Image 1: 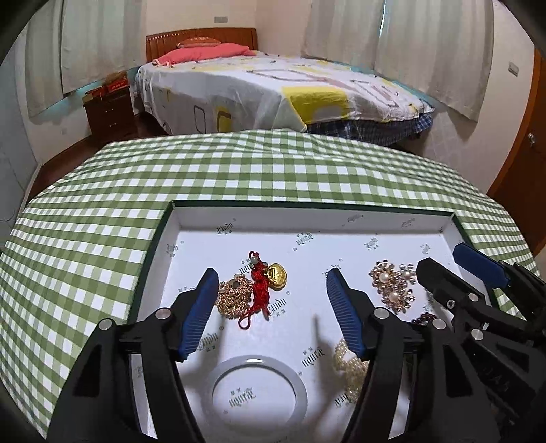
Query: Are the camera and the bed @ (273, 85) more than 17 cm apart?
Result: yes
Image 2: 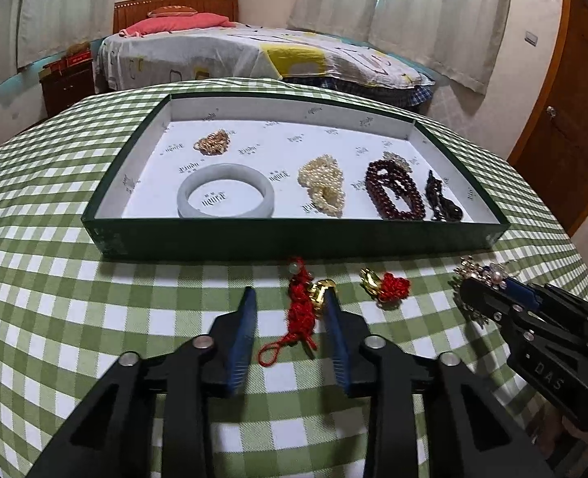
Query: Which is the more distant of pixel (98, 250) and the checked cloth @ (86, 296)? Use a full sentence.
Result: Out of pixel (98, 250) and the checked cloth @ (86, 296), the one further from the camera is pixel (98, 250).
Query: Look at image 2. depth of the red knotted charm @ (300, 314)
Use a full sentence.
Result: The red knotted charm @ (300, 314) is at a depth of 12.2 cm.
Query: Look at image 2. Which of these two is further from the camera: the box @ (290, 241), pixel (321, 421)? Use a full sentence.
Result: Seen from the camera, of the box @ (290, 241) and pixel (321, 421) the further one is the box @ (290, 241).
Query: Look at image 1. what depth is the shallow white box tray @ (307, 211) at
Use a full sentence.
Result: The z-distance from the camera to the shallow white box tray @ (307, 211) is 18.8 cm.
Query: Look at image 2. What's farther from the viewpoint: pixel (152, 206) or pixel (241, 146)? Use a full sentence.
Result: In terms of distance to the camera, between pixel (152, 206) and pixel (241, 146) the larger belongs to pixel (241, 146).
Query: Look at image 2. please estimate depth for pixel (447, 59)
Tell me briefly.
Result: Pixel (447, 59) sits 105.3 cm from the camera.
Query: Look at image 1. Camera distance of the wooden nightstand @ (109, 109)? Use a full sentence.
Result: The z-distance from the camera to the wooden nightstand @ (109, 109) is 120.4 cm.
